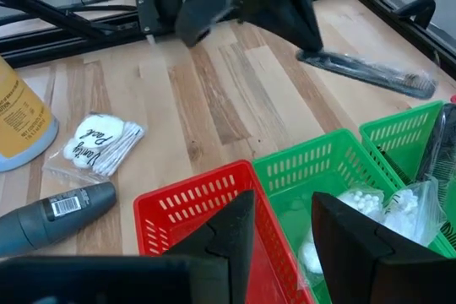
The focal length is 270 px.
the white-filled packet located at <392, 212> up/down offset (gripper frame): down by 5.6 centimeters
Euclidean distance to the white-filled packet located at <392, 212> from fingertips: 13.0 centimeters
